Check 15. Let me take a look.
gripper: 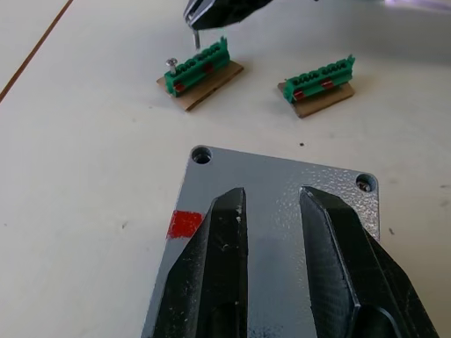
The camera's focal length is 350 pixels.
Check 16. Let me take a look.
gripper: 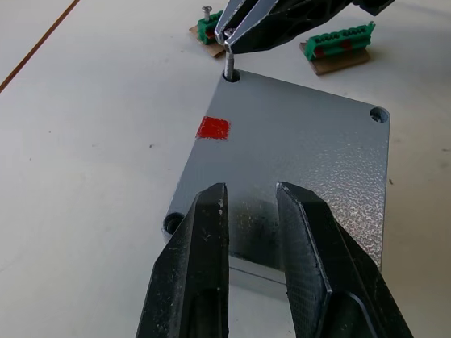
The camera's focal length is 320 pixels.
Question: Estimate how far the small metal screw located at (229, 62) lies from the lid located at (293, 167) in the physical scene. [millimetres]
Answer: 51

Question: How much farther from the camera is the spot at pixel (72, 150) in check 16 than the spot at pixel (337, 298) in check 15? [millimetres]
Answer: 109

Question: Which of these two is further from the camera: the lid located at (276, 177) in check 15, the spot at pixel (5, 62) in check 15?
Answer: spot at pixel (5, 62) in check 15

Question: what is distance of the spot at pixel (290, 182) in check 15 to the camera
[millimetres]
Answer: 128

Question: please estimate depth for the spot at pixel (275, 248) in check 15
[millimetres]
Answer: 112

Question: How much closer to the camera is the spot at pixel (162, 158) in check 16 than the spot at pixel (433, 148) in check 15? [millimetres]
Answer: 28

